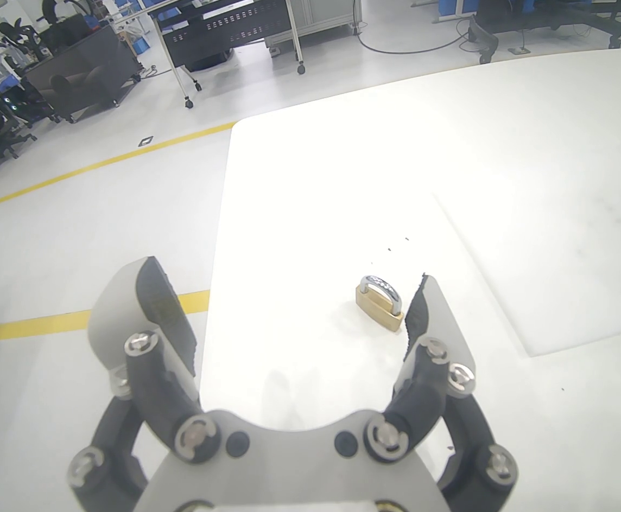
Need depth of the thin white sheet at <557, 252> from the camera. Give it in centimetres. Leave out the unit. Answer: 24.5
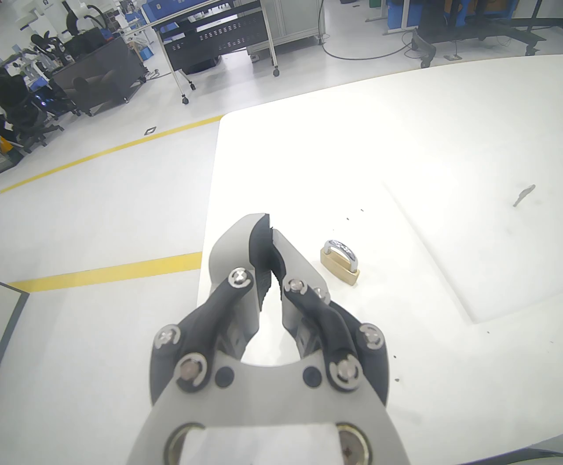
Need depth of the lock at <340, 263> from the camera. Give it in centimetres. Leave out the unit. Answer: 21.6
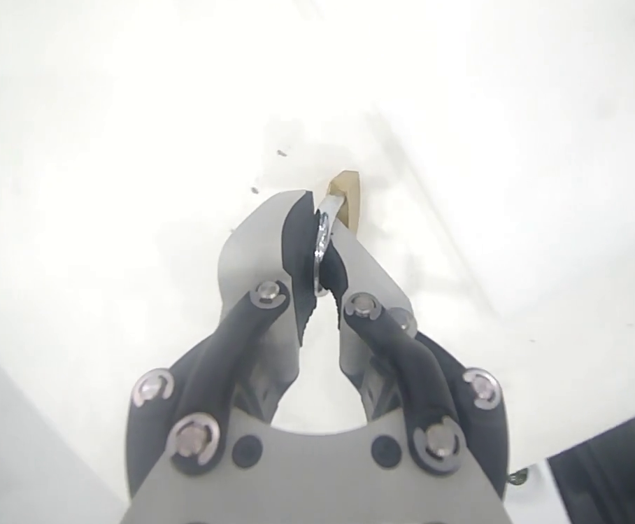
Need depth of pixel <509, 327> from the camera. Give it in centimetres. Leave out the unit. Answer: 19.0
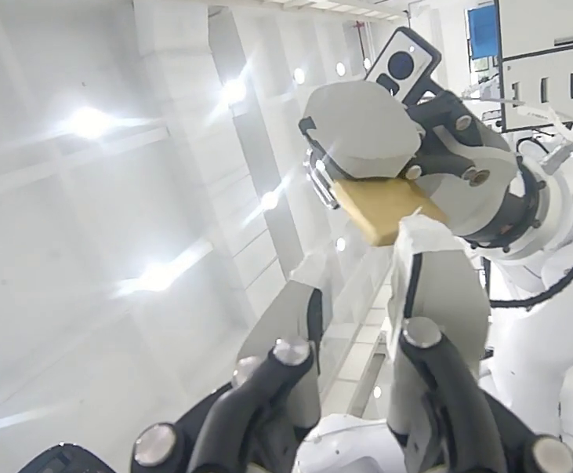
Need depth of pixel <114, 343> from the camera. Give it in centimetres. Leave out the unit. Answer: 295.9
